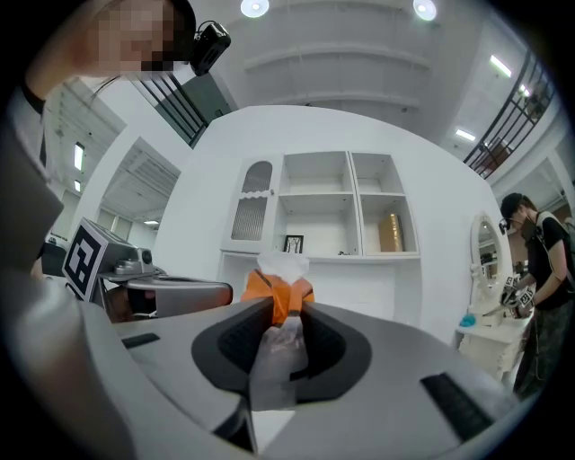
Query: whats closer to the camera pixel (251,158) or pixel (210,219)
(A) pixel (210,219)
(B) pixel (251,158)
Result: (B) pixel (251,158)
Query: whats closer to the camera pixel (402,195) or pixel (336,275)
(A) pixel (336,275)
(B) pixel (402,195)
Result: (B) pixel (402,195)
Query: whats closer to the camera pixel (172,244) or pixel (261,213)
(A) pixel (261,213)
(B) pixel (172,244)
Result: (A) pixel (261,213)
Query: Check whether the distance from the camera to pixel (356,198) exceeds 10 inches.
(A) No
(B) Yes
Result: (B) Yes
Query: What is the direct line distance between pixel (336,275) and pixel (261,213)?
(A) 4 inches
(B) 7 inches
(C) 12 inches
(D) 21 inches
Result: (D) 21 inches
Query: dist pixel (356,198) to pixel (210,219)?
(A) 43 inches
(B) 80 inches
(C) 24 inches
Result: (A) 43 inches
